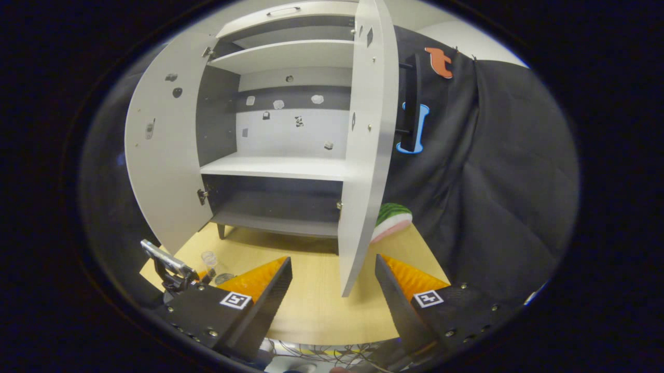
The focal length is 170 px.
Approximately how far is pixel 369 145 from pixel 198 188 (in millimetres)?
537

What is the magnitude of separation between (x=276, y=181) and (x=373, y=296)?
67.2 centimetres

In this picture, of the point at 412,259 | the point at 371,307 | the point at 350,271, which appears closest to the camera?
the point at 350,271

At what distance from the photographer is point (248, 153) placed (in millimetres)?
670

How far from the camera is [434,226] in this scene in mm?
972

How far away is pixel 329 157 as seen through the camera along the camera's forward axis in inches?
26.68

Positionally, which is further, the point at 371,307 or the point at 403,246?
the point at 403,246

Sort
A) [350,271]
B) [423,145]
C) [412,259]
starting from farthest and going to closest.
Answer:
[423,145], [412,259], [350,271]

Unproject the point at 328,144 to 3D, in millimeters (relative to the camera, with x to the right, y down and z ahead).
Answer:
(-16, -213, 653)

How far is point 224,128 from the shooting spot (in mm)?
524

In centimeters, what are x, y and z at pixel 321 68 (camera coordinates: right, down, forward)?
(-4.3, -55.8, 48.9)

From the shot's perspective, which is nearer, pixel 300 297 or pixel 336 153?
pixel 300 297

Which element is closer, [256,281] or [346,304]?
[256,281]

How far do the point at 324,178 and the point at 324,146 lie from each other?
11.56 inches

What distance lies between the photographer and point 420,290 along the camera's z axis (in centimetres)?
7.7

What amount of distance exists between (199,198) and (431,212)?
118.7 centimetres

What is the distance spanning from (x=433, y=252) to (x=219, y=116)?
162.3 cm

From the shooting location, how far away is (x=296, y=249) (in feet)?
1.96

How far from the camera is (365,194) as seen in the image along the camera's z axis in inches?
7.51

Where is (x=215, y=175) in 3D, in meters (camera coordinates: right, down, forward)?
(-0.443, -0.064, 0.509)

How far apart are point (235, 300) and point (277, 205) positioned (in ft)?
2.09

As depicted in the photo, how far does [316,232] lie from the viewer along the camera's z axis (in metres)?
0.56

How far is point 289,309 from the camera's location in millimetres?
350
